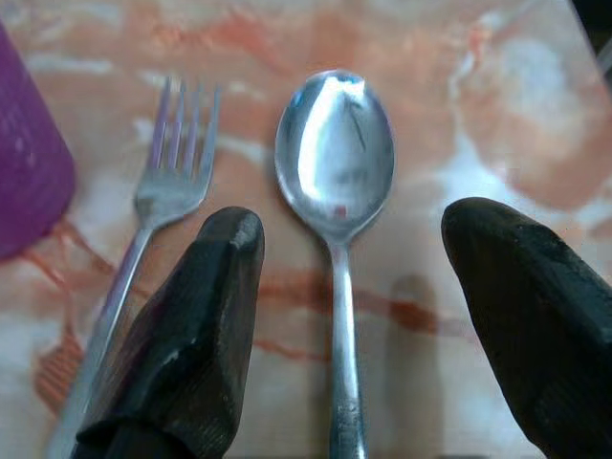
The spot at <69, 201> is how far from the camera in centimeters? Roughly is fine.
Approximately 13 cm.
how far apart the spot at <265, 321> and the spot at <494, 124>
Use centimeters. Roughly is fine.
Approximately 12 cm.
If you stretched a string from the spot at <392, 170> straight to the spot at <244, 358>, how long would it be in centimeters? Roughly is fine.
Approximately 8 cm.
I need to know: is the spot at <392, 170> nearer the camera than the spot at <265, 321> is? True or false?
False.
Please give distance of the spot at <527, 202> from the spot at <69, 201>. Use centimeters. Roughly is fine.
Approximately 16 cm.
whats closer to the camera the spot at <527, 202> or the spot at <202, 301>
The spot at <202, 301>.
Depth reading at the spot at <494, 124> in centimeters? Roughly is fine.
Approximately 15 cm.
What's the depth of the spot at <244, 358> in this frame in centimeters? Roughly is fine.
Approximately 8 cm.
